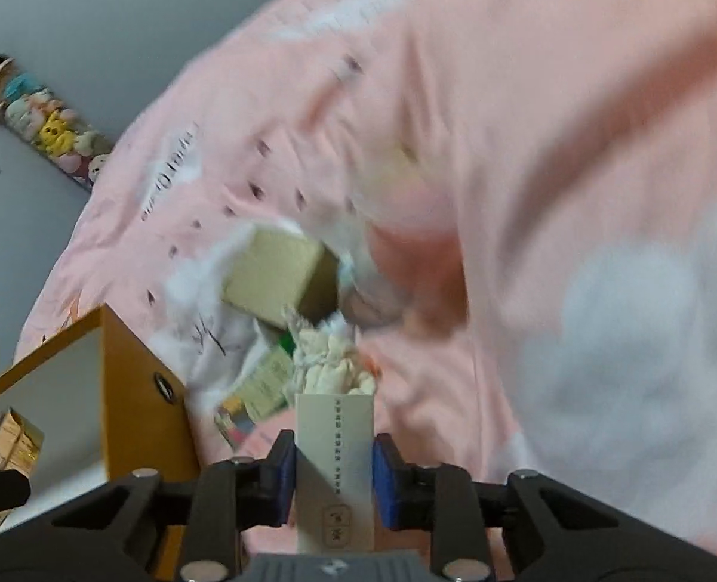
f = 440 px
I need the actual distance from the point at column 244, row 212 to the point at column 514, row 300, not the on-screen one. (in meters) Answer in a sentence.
The direct distance between the point at column 244, row 212 and the point at column 514, row 300 works out to 0.267 m.
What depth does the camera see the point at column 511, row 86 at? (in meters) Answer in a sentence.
The depth of the point at column 511, row 86 is 0.167 m.
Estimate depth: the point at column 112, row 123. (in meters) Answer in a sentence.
Measured from the camera, the point at column 112, row 123 is 1.849 m away.
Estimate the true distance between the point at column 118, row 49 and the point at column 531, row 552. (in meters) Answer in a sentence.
The estimated distance from the point at column 531, row 552 to the point at column 118, row 49 is 2.219 m.
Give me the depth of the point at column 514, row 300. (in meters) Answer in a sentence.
Measured from the camera, the point at column 514, row 300 is 0.160 m away.
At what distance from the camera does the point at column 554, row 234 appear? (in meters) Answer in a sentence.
From where the picture was taken, the point at column 554, row 234 is about 0.142 m away.
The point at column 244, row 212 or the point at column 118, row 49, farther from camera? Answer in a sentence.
Seen from the camera, of the point at column 244, row 212 and the point at column 118, row 49 the further one is the point at column 118, row 49.
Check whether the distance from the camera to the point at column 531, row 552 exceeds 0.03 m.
yes
